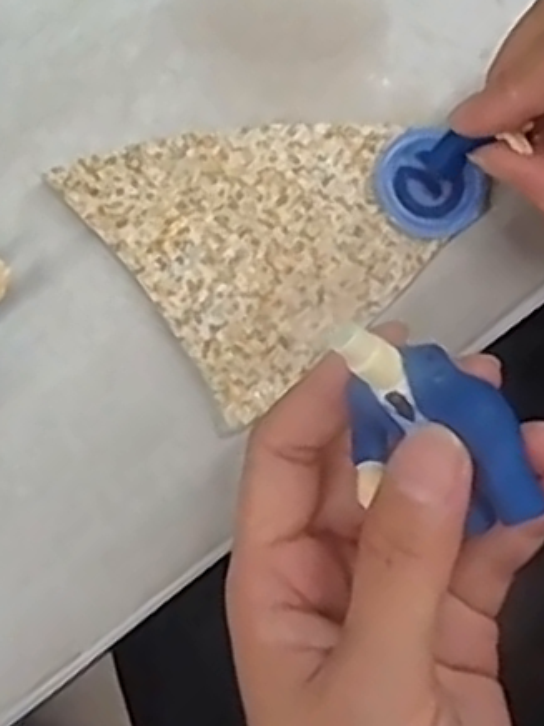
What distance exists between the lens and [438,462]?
0.207m

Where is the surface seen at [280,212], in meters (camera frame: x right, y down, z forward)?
(0.002, -0.041, 0.270)

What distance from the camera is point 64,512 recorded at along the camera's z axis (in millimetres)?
260

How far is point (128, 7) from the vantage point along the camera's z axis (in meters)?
0.277

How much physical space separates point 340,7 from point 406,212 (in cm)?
6.6

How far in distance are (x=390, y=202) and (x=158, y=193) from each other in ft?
0.208

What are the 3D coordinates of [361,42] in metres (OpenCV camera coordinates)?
(0.026, -0.093, 0.284)

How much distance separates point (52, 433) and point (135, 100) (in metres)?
0.096

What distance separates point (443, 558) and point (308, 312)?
0.086 m

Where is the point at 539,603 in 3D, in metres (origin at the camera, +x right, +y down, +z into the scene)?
(0.078, 0.070, 0.314)

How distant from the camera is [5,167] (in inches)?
10.60

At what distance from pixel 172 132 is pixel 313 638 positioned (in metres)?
0.140

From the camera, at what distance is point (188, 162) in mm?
269

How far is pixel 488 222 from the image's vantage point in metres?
0.281

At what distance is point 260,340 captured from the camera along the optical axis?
10.47 inches

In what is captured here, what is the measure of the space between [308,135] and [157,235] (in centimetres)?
5.1

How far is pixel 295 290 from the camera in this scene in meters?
0.268

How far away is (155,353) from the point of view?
0.886 feet
